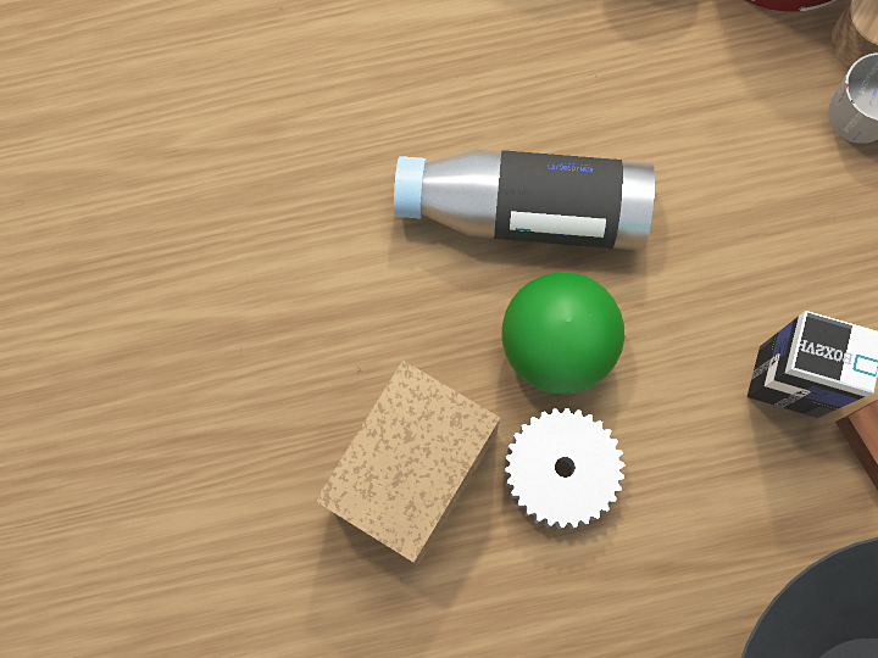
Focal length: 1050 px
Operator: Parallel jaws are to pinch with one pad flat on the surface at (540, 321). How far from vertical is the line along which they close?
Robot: Approx. 24 deg.
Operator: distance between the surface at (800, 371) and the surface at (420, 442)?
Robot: Approx. 0.166 m.
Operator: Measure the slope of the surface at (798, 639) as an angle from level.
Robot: Approx. 54 deg.
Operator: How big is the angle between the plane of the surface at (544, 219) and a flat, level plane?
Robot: Approx. 49 deg.
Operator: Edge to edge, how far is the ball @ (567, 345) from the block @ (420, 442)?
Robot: Approx. 0.025 m.
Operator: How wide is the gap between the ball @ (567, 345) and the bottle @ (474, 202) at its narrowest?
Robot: Approx. 0.019 m.
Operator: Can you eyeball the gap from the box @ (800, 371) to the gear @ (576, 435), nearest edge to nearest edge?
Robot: Approx. 0.071 m.
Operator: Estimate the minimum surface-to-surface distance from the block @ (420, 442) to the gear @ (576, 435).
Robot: Approx. 0.008 m.
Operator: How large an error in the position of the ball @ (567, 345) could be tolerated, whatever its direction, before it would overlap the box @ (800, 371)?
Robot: Approx. 0.067 m.
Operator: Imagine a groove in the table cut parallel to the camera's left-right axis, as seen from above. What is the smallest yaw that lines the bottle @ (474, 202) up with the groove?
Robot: Approx. 6 deg.
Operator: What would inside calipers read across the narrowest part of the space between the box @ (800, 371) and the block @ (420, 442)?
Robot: Approx. 0.124 m.
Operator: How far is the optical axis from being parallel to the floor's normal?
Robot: Approx. 13 deg.
